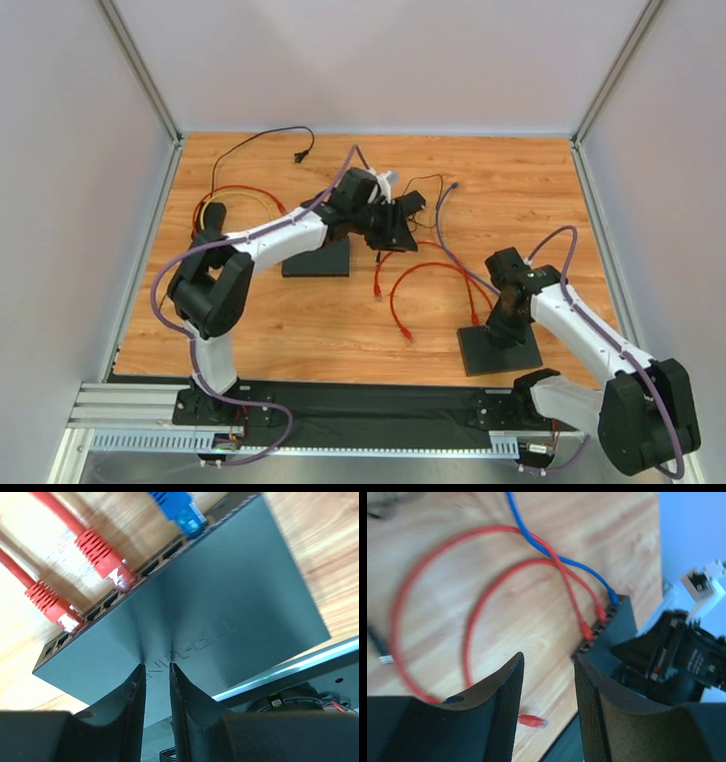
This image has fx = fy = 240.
<question>How far to go forward till I'm level with the blue plug seen at (178, 507) (millimeters)?</question>
<answer>It's 25 millimeters.</answer>
<question>Is the blue plug seen at (178, 507) left or right of the gripper, and by how much (millimeters)?</question>
<answer>Roughly 9 millimeters to the right.</answer>
